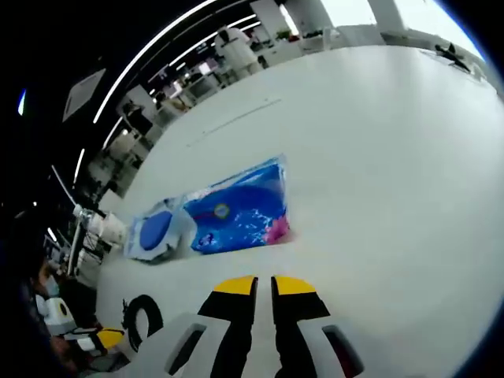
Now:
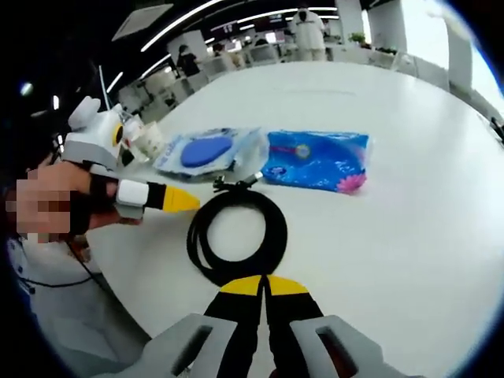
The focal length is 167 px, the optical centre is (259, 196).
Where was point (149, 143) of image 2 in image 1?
[113, 234]
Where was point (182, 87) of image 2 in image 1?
[142, 146]
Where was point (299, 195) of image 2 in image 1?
[229, 260]
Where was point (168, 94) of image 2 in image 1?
[133, 157]
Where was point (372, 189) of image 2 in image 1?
[306, 225]
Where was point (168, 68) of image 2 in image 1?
[125, 131]
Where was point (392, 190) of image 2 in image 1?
[333, 215]
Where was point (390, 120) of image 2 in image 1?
[321, 113]
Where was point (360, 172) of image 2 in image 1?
[280, 213]
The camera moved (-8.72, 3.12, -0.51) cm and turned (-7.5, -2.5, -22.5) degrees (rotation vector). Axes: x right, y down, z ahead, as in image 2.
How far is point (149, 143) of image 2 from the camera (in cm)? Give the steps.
Match in image 1: (113, 234)
Lens distortion: too large to triangulate
Depth by eye ≈ 28.1 cm
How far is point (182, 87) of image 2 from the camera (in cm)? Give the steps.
Match in image 1: (142, 146)
Lens distortion: too large to triangulate
Depth by eye ≈ 274.4 cm
